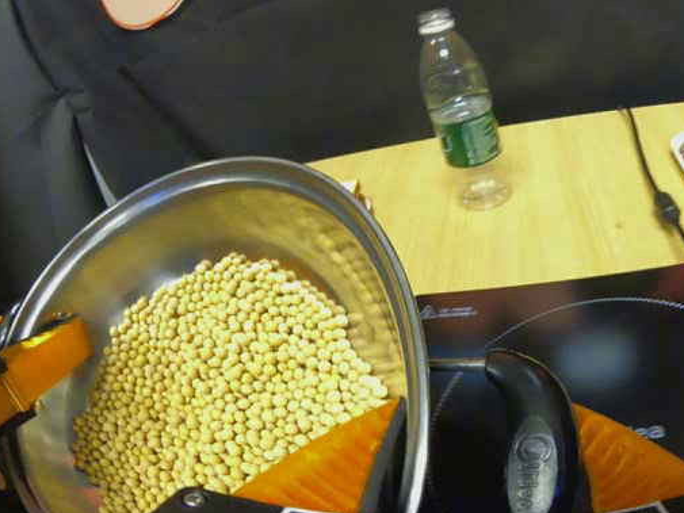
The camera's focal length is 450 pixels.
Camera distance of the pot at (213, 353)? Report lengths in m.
0.235 meters

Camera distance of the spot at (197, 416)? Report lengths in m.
0.214 meters

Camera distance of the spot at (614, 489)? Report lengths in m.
0.074 meters

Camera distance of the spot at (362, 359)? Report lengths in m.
0.199 meters

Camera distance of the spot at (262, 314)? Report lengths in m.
0.240 meters

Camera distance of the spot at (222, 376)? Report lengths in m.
0.222 meters

